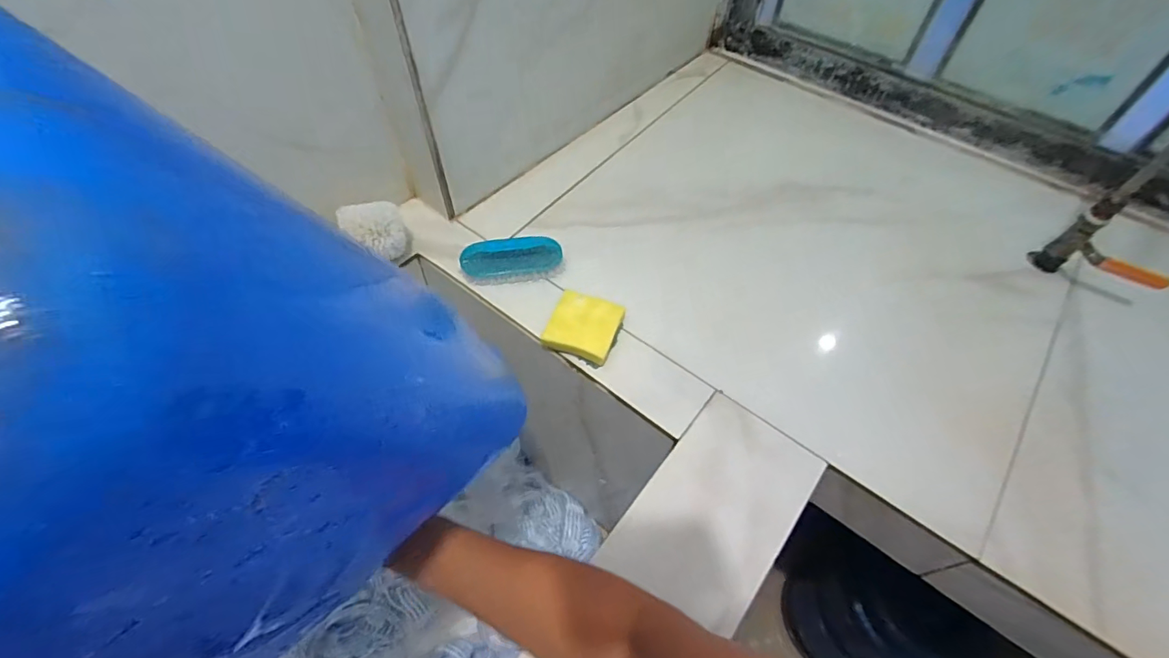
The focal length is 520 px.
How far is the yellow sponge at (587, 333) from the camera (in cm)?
58.1
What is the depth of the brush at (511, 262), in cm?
62.8
